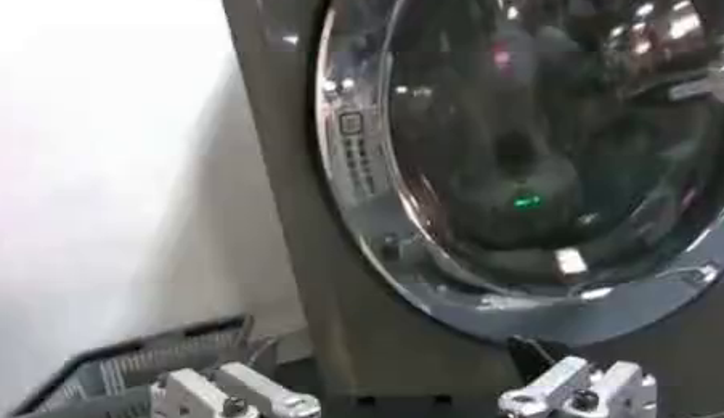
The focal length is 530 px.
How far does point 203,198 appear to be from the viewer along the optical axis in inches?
52.09

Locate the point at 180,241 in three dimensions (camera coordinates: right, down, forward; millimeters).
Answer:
(-458, 83, 1339)

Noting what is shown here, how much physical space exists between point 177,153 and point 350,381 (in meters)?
0.89

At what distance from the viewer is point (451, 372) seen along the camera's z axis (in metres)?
0.60

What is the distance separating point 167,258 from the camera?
1.34 meters

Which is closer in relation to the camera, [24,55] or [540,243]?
[540,243]

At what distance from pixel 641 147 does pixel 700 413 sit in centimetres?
31.0

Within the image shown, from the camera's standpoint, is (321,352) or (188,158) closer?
(321,352)

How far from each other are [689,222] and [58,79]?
1.32m

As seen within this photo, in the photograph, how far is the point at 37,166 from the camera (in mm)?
1303

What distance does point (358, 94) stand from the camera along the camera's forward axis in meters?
0.52

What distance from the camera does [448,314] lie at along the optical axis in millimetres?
556

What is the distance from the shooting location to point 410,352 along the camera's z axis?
59.9 centimetres

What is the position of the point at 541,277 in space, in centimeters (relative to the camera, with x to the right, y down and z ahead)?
(19.4, 7.4, 56.7)

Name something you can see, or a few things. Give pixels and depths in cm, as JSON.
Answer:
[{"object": "door", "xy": [549, 116], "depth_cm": 56.8}]

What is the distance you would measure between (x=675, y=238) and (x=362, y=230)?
0.34m

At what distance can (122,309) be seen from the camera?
1368 millimetres
